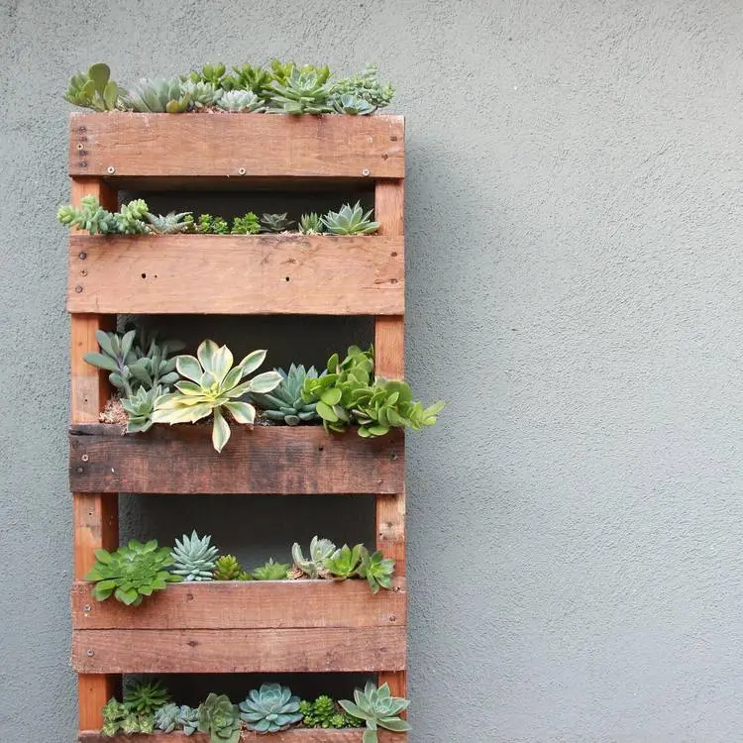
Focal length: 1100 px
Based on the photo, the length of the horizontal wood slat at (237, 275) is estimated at 45 centimeters.
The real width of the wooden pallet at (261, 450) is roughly 45 centimeters.
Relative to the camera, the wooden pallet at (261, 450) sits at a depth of 149 centimeters.
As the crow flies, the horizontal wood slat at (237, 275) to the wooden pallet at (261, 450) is 24 centimeters.
